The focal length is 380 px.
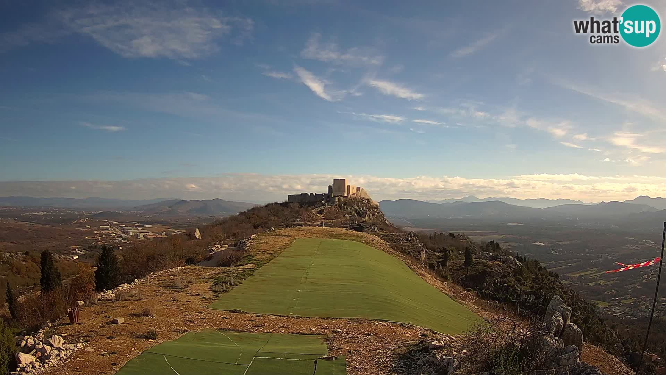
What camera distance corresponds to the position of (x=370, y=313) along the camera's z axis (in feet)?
46.8

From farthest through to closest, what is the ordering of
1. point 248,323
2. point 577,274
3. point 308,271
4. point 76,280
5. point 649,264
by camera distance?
point 577,274, point 76,280, point 308,271, point 248,323, point 649,264

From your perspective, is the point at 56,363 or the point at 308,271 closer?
the point at 56,363

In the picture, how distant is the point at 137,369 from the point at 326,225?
122ft

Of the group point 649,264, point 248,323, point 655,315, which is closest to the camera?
point 649,264

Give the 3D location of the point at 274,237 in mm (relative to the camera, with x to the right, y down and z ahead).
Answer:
(-5153, 4389, 33188)

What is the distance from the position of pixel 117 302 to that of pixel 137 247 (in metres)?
24.2

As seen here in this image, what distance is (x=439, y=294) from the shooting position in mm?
22844

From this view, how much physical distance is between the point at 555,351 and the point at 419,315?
304 inches

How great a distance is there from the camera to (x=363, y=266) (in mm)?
23297

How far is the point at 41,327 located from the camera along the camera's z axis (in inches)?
425

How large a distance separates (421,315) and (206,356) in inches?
369

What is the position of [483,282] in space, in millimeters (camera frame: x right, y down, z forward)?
(14568, 9225, 36469)

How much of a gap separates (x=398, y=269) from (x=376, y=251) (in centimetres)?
508

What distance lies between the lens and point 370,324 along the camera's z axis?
12.9m

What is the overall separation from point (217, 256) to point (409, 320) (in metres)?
16.4

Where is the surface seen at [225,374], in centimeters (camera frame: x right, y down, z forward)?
(-241, 421, 849)

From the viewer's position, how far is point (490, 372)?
7.78 metres

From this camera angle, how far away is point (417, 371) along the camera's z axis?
356 inches

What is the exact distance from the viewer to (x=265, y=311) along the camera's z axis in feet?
45.8

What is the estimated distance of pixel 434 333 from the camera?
12.9 m

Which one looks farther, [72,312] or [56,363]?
[72,312]
